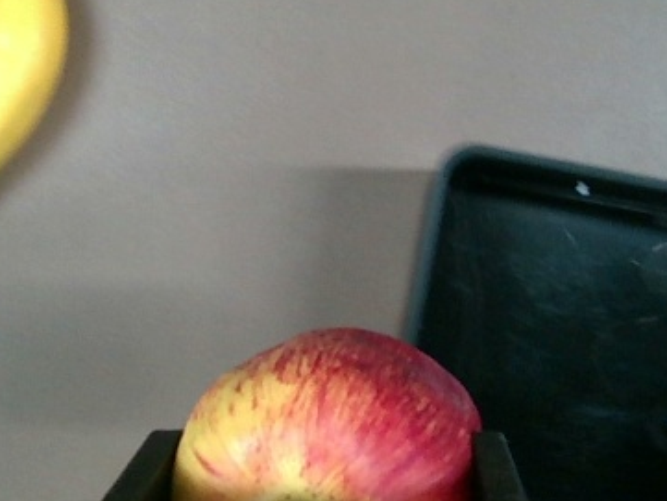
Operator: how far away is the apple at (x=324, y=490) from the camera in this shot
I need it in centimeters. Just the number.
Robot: 13
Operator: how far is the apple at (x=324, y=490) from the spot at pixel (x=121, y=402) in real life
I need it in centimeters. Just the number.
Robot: 27
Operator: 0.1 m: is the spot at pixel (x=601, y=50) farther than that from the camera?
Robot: Yes.
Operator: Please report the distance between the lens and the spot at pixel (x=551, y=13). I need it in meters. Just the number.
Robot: 0.35
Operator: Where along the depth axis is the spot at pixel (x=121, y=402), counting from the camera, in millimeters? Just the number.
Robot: 377
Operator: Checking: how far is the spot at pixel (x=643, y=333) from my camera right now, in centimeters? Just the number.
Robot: 36
